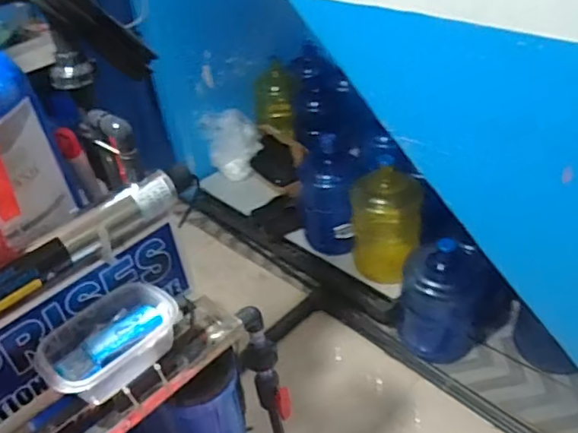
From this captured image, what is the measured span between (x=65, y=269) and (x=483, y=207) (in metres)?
1.084

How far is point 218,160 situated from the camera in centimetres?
253.4

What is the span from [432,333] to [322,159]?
718mm

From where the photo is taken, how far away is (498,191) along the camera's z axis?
1.364 meters

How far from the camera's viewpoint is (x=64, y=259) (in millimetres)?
675

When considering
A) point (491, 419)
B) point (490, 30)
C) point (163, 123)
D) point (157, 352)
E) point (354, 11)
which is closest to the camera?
point (157, 352)

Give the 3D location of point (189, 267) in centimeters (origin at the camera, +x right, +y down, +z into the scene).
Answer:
(-43.1, 22.0, 235.0)

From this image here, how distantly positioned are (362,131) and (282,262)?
0.649 metres

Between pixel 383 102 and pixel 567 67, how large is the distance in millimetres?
470

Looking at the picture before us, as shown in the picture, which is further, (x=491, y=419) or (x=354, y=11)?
(x=491, y=419)

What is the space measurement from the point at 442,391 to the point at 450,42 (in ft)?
3.759

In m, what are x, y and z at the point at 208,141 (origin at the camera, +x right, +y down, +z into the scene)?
(-0.372, -0.348, 2.512)

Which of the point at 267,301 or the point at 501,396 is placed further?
the point at 267,301

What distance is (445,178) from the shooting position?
145.0 cm

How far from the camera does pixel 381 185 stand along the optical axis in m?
1.807

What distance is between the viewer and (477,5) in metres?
1.183

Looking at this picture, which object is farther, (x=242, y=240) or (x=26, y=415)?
(x=242, y=240)

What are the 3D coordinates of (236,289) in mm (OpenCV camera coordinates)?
(-211, 294, 2193)

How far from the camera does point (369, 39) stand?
1382 millimetres

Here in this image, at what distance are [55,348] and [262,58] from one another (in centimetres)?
202.3

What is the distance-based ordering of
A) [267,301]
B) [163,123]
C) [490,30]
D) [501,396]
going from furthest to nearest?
[163,123] → [267,301] → [501,396] → [490,30]

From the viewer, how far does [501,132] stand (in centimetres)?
128.9

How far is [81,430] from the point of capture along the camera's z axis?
28.27 inches
